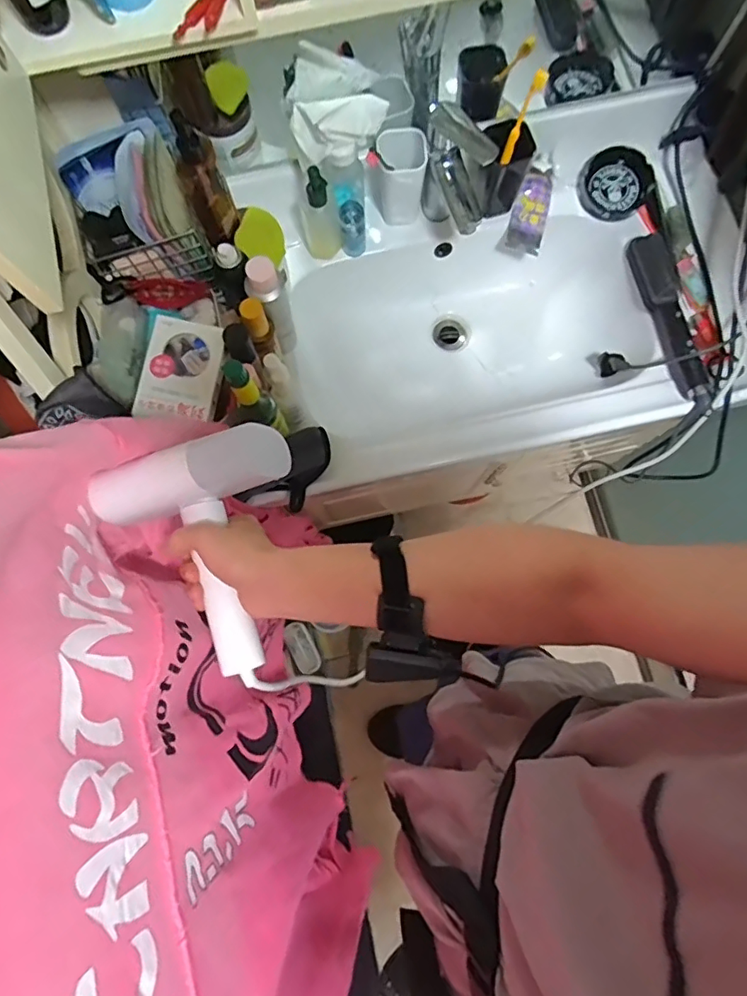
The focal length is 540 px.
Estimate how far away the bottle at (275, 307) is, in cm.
70.9
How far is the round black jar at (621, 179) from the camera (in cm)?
83.5
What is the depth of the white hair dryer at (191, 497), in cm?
47.1
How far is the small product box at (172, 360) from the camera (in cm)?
62.7
